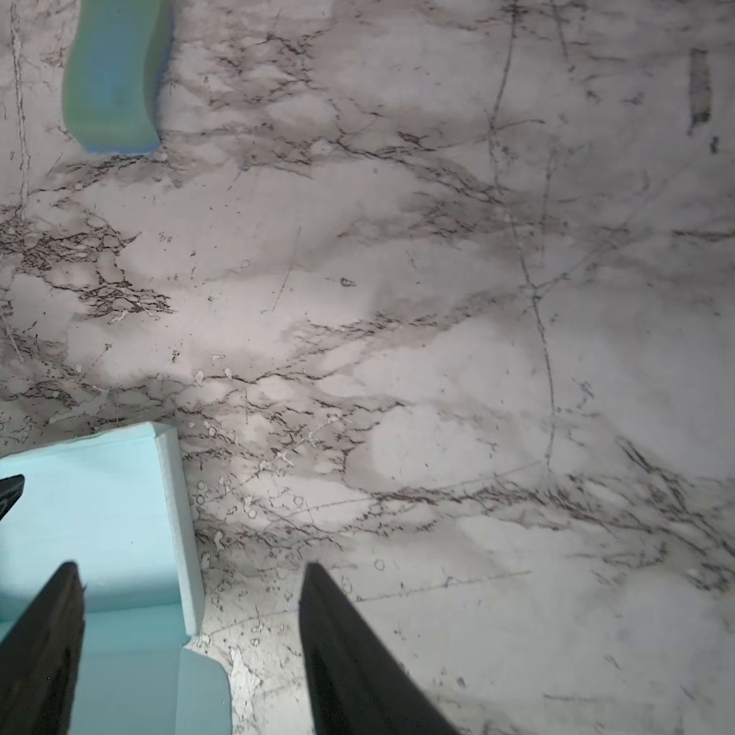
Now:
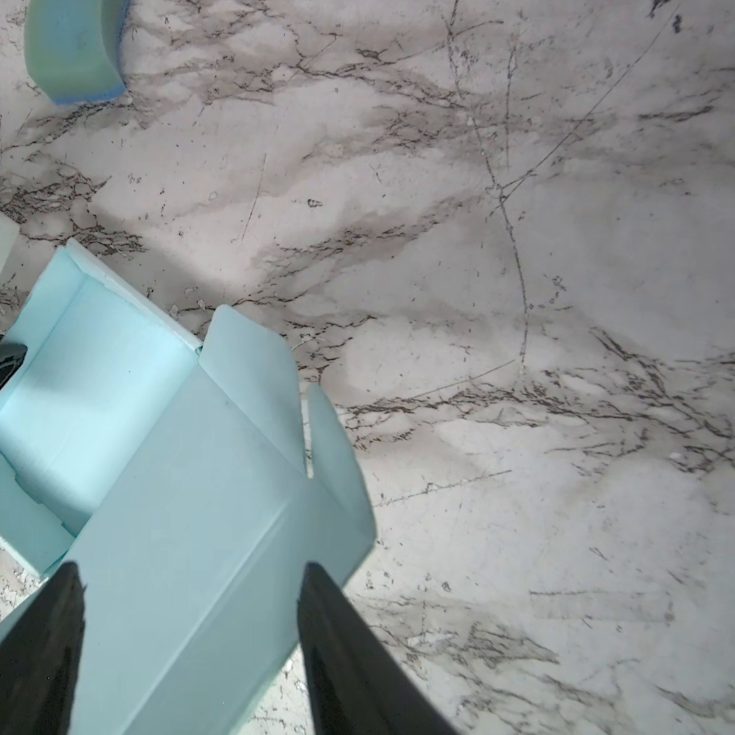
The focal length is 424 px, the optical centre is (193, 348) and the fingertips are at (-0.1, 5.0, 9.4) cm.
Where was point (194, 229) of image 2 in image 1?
[224, 295]
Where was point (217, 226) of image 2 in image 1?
[248, 296]
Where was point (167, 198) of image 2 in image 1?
[197, 261]
